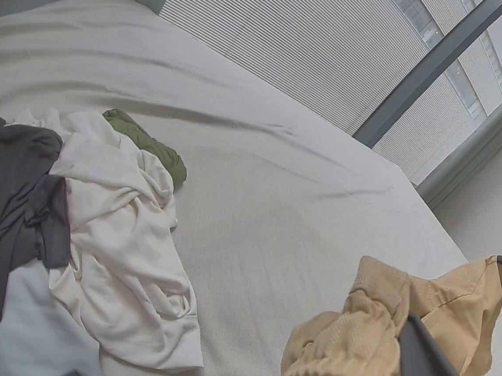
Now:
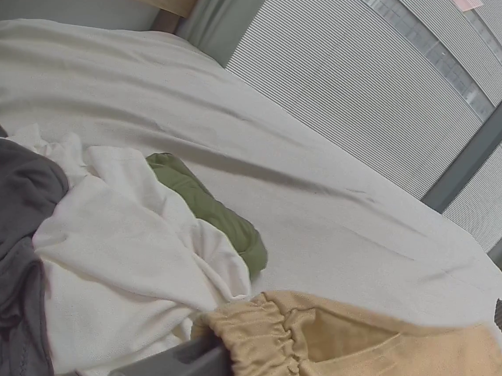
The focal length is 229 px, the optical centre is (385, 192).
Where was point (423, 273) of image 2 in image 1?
[324, 192]
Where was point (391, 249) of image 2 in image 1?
[296, 171]
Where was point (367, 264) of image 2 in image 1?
[268, 181]
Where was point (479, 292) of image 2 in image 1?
[384, 213]
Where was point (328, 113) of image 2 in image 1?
[261, 50]
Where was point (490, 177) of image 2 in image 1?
[421, 115]
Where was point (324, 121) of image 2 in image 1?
[256, 58]
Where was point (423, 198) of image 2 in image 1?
[356, 133]
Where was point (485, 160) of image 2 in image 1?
[416, 99]
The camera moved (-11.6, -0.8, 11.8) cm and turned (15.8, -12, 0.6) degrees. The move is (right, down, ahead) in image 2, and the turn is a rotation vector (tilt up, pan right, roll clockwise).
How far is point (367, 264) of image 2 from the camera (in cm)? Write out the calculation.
Same point in image 1: (268, 181)
Lens distortion: too large to triangulate
Estimated depth: about 35.6 cm
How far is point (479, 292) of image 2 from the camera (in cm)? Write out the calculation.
Same point in image 1: (384, 213)
Lens distortion: too large to triangulate
Estimated depth: about 60.0 cm
